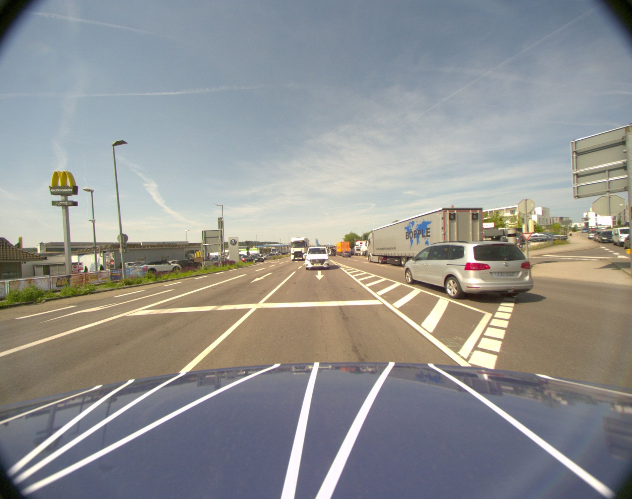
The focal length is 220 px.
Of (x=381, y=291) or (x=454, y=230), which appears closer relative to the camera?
(x=381, y=291)

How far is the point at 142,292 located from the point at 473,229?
18.0 m

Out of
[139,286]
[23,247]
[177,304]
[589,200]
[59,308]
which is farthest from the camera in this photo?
[23,247]

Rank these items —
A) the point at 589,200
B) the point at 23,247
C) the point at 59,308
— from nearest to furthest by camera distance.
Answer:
1. the point at 59,308
2. the point at 589,200
3. the point at 23,247

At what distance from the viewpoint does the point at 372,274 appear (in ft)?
48.5

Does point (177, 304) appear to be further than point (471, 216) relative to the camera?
No

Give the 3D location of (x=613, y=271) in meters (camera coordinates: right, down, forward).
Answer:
(15.06, 0.97, 11.28)

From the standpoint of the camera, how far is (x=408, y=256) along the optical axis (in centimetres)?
1792

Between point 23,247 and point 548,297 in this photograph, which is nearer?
point 548,297

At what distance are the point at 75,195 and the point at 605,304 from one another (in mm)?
46874

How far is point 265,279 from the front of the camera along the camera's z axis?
44.4 feet

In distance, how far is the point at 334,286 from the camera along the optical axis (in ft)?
33.1

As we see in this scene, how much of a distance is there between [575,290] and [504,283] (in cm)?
626

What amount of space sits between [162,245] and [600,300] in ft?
145

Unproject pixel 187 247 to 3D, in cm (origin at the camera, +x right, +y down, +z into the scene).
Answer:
(-2227, -79, 3821)

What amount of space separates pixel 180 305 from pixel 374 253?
22.6 meters

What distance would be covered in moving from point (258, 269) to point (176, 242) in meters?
23.5

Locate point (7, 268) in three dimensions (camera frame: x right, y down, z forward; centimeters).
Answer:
(-2405, 132, 1724)

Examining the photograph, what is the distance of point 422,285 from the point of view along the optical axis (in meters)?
8.51

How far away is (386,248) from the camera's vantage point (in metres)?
22.8

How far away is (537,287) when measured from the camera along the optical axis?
4.98 meters

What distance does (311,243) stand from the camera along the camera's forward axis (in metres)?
65.6

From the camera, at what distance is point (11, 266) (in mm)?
17383
